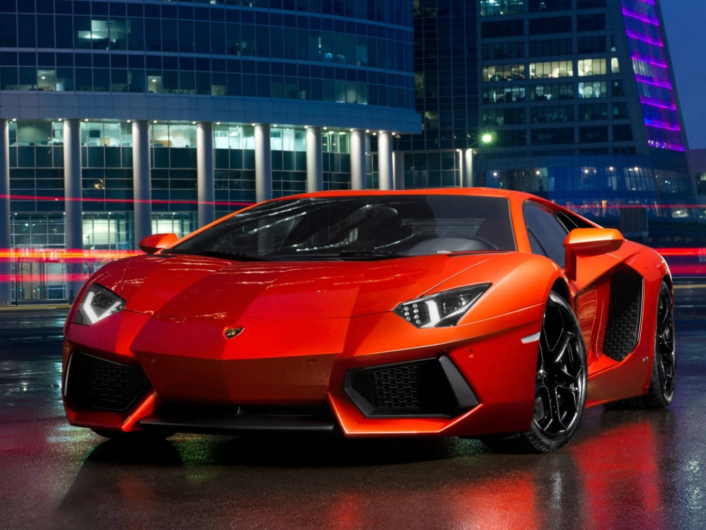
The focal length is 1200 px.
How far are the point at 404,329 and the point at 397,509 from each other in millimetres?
973

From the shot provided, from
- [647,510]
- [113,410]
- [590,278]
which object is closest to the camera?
[647,510]

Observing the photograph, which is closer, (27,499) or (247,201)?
(27,499)

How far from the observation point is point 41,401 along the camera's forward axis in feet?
28.7

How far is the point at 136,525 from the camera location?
4.50 metres

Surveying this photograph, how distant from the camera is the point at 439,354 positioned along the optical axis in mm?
5445

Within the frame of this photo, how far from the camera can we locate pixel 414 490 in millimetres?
5130

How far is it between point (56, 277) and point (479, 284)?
55945 millimetres

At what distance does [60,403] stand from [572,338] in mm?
3934

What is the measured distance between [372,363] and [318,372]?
0.25 meters

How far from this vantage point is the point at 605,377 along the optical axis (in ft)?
23.1

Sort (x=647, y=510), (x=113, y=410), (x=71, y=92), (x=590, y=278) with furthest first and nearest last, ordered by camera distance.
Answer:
1. (x=71, y=92)
2. (x=590, y=278)
3. (x=113, y=410)
4. (x=647, y=510)

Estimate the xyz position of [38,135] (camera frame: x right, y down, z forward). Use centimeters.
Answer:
(-1578, -647, 6001)

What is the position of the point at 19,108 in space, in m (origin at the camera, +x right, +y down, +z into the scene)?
(-16.31, -7.67, 58.53)

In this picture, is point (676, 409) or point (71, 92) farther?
point (71, 92)

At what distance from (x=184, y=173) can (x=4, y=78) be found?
10291 millimetres

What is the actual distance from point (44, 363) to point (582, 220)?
257 inches

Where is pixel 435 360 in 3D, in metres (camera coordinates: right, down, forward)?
(0.37, 0.43, 5.45)

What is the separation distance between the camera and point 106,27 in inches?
2349

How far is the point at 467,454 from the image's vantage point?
6074 millimetres

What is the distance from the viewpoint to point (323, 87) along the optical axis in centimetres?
6586

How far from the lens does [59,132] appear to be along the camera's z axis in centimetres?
6025

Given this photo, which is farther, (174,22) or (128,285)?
(174,22)
